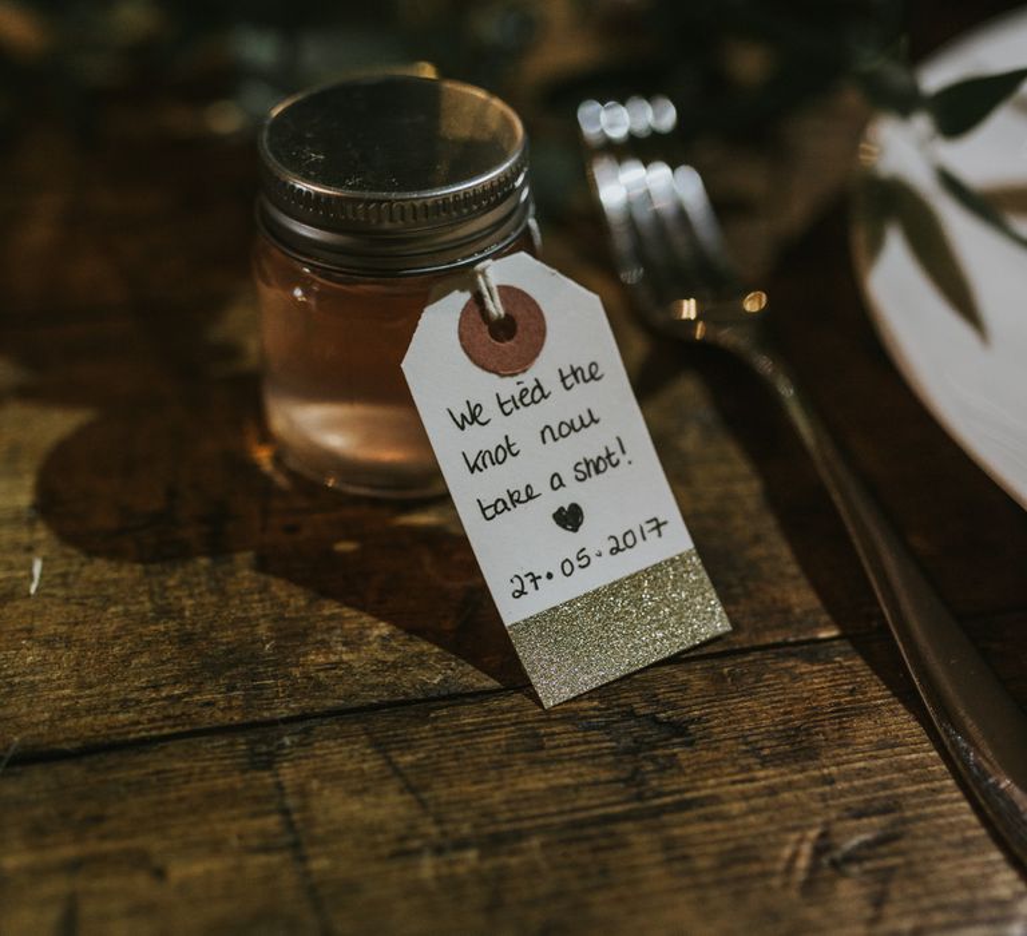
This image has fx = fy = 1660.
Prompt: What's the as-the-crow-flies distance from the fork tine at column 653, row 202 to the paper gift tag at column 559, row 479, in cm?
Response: around 12.8 centimetres

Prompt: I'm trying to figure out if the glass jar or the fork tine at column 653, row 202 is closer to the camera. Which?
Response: the glass jar

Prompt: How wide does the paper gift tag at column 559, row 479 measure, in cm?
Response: around 3.6 centimetres

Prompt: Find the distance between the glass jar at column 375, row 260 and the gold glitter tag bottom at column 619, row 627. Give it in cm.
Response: around 7.8 centimetres

